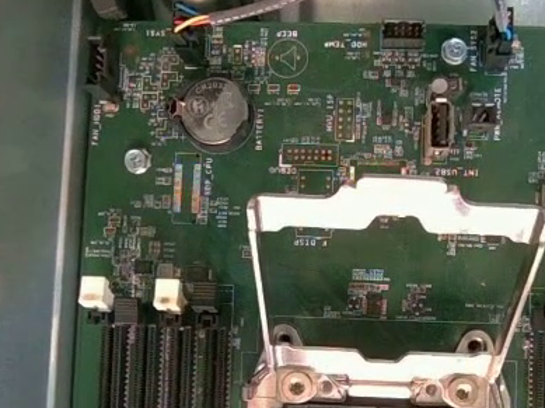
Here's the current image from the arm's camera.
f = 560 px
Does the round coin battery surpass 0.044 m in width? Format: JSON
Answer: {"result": false}
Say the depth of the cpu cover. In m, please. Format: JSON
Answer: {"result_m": 0.162}
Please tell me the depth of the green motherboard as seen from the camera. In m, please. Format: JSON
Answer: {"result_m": 0.166}
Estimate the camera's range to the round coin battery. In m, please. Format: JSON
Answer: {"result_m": 0.162}
